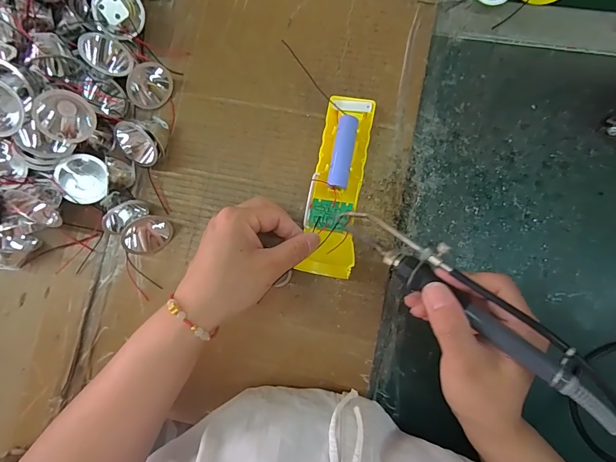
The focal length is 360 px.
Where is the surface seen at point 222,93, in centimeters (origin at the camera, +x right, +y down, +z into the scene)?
(-8.4, -13.4, 35.2)

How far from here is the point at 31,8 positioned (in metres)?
0.30

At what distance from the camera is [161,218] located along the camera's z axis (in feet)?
1.12

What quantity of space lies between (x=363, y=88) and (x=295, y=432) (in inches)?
11.43

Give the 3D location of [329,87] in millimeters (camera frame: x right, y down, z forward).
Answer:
(20, -136, 341)

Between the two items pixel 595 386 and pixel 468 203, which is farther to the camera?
pixel 468 203

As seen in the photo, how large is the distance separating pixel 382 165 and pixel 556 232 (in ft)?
0.52

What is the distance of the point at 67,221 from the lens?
1.111 feet

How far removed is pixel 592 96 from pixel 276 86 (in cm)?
27.9

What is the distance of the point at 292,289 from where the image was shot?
332mm

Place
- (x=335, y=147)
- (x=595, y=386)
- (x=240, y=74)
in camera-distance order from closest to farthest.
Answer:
1. (x=595, y=386)
2. (x=335, y=147)
3. (x=240, y=74)

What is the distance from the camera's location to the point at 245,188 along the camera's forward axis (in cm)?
34.3

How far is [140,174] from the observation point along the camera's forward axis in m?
0.35

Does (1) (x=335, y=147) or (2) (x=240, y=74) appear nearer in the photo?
(1) (x=335, y=147)

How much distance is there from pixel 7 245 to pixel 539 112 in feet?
1.60

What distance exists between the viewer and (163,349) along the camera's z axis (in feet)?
0.78

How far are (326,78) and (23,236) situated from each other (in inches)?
12.35

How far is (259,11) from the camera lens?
1.156ft

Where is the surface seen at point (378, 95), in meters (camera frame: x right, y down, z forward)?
(0.065, -0.127, 0.335)

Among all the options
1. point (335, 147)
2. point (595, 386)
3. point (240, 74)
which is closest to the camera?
point (595, 386)

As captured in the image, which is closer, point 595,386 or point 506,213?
point 595,386

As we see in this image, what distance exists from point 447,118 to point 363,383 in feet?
0.82

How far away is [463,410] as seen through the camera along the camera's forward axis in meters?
0.24
